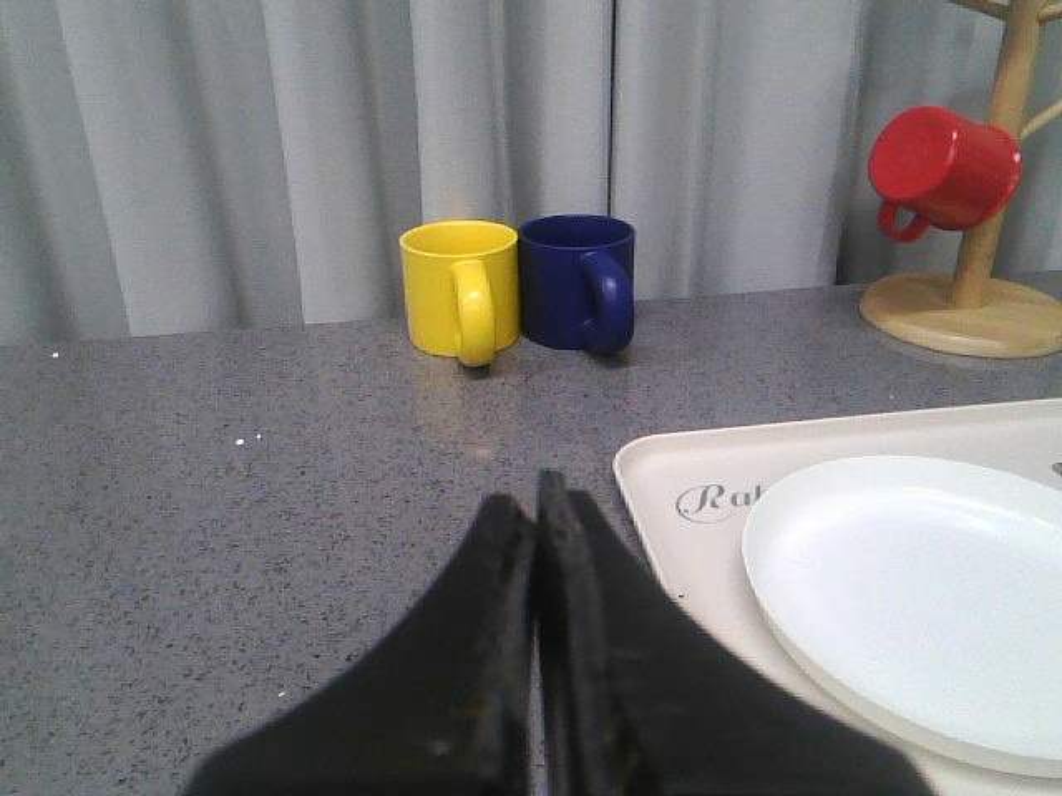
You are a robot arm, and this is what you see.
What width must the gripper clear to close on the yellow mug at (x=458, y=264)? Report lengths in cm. ~8cm
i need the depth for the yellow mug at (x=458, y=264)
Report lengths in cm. ~57cm
